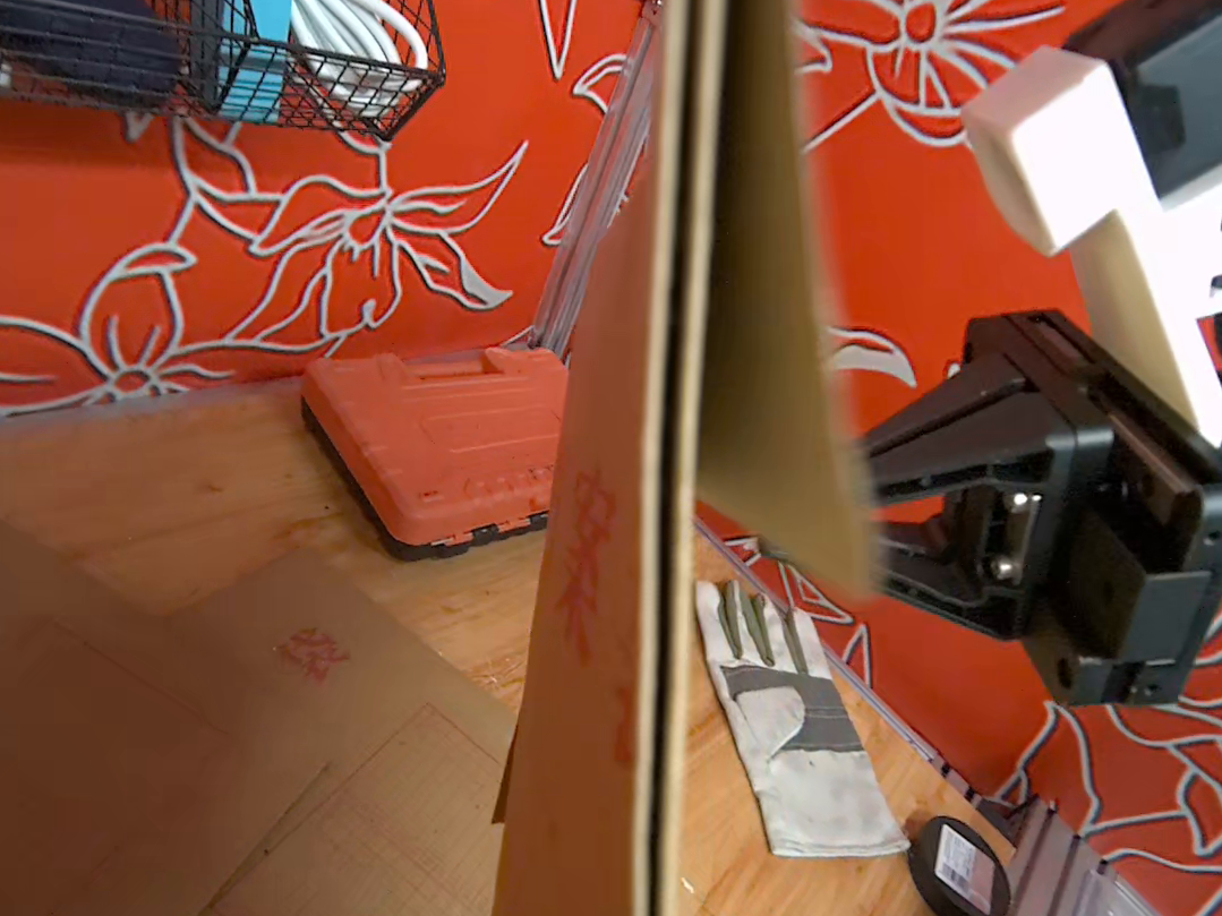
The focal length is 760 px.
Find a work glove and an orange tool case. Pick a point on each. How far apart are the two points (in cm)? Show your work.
Work glove: at (827, 812), depth ≈ 60.9 cm
Orange tool case: at (442, 435), depth ≈ 64.1 cm
Offset in the image plane ≈ 42.7 cm
Depth offset = 64.1 - 60.9 = 3.2 cm
Distance = sqrt(offset in the image plane^2 + depth offset^2) = sqrt(42.7^2 + 3.2^2) = 42.8 cm
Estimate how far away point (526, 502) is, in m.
0.645
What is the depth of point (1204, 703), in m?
0.639
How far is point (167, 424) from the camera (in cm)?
59.7
